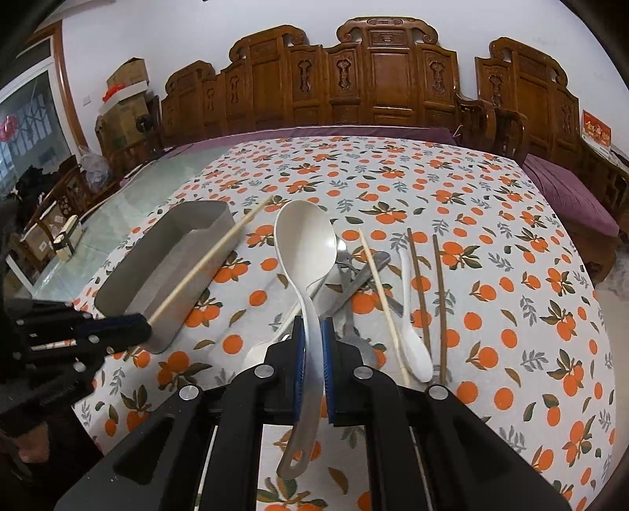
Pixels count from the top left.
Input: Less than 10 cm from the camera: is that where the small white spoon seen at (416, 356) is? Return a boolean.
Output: false
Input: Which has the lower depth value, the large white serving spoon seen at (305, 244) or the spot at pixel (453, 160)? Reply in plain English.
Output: Depth-wise, of the large white serving spoon seen at (305, 244) and the spot at pixel (453, 160), the nearer is the large white serving spoon seen at (305, 244).
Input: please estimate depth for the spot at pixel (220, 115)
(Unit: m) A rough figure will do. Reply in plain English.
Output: The camera sees the spot at pixel (220, 115) at a depth of 1.32 m.
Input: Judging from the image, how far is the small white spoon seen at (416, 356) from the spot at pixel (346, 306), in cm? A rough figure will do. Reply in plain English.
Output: The actual distance between the small white spoon seen at (416, 356) and the spot at pixel (346, 306) is close to 8 cm.
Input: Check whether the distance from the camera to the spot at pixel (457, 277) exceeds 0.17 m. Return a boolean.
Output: true
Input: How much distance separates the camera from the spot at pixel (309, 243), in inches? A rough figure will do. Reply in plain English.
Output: In this image, the depth of the spot at pixel (309, 243) is roughly 7 in.
